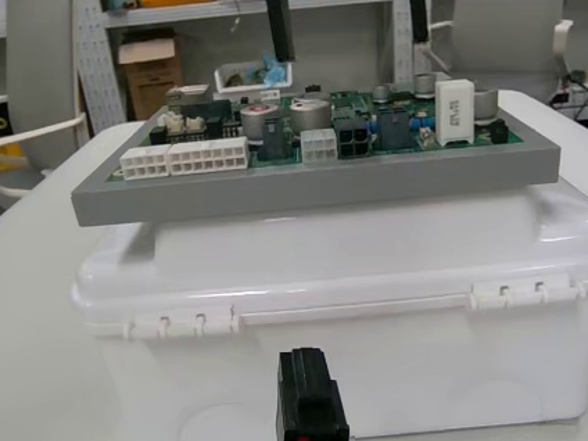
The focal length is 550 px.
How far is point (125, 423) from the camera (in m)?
0.265
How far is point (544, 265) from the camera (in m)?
0.226
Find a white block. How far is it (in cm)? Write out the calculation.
Position in the image: (454, 103)
Endpoints: (454, 81), (454, 142)
Span in the image = 142 - 81 = 61 px
Real span: about 2.4 cm
Distance from the camera = focal length * real span / span in the image = 550 * 2.4 / 61 = 21.6 cm
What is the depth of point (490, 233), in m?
0.225
